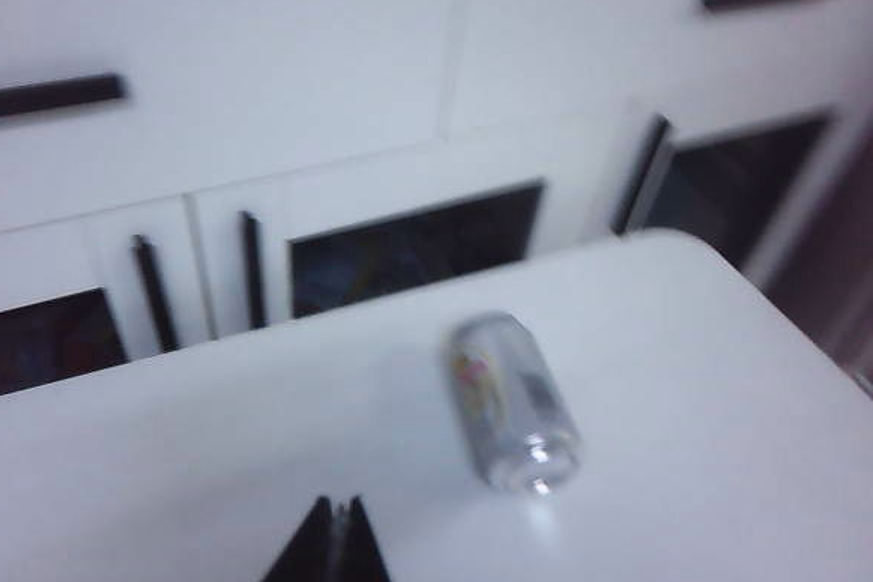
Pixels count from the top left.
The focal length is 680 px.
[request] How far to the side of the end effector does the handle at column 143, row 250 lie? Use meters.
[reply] 0.180 m left, more or less.
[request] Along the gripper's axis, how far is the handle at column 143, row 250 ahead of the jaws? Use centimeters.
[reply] 35.8 cm in the pointing direction.
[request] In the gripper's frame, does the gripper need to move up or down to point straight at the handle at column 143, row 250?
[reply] Move down.
